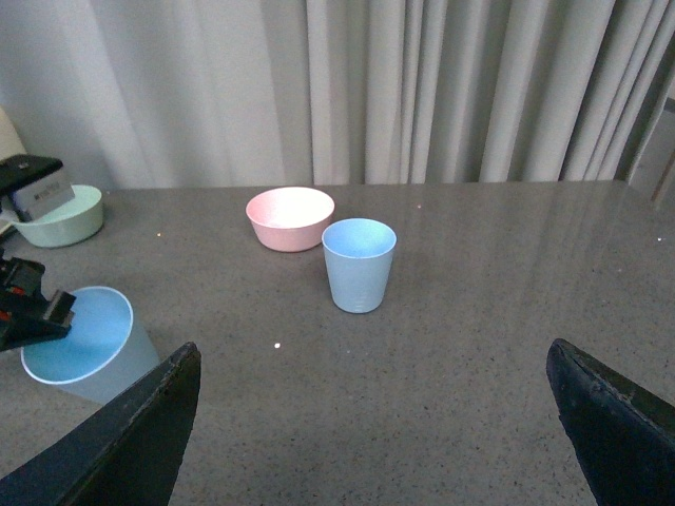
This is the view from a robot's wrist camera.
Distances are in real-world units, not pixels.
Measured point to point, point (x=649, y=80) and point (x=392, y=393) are 618 mm apart.
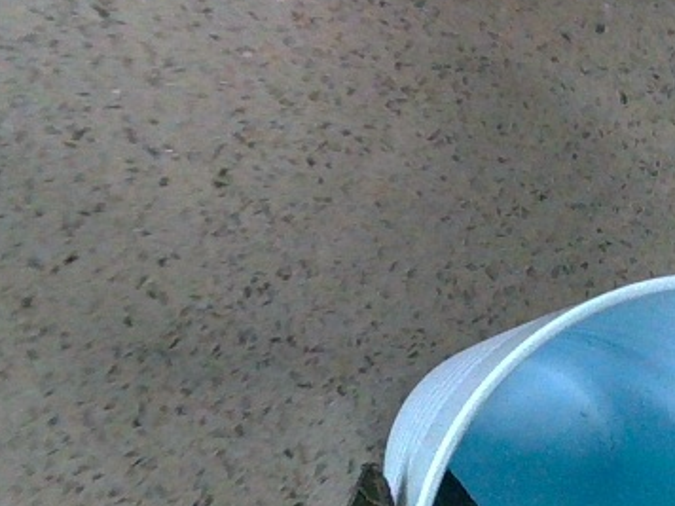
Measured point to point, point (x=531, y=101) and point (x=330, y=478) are 103 mm apart.
